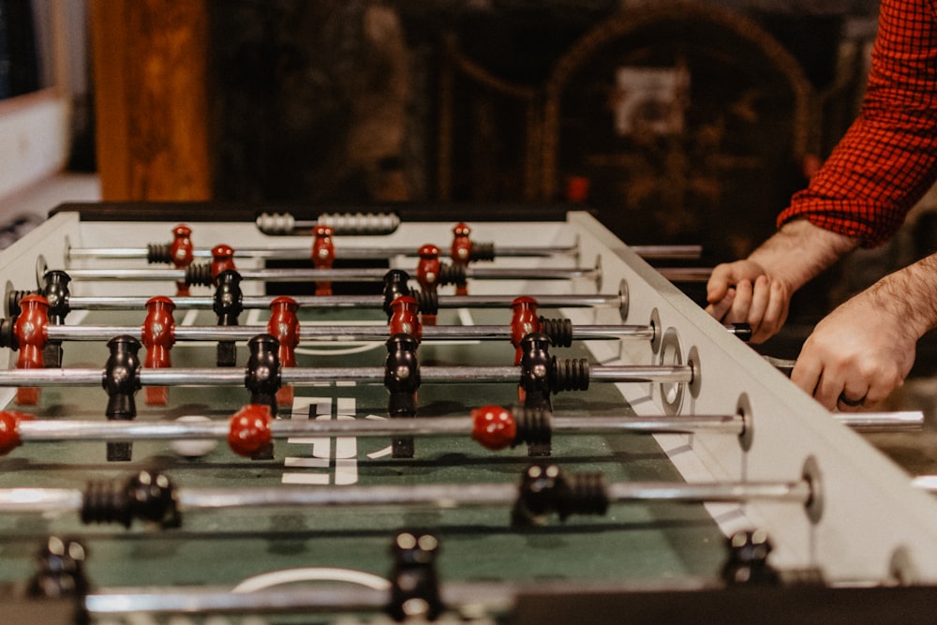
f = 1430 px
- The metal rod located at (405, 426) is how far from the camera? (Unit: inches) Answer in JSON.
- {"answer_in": 44.3}
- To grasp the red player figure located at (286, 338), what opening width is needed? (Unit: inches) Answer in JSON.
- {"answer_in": 1.2}
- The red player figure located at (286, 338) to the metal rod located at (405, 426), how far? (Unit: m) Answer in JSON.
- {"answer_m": 0.278}
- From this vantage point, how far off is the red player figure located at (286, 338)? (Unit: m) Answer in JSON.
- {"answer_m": 1.365}
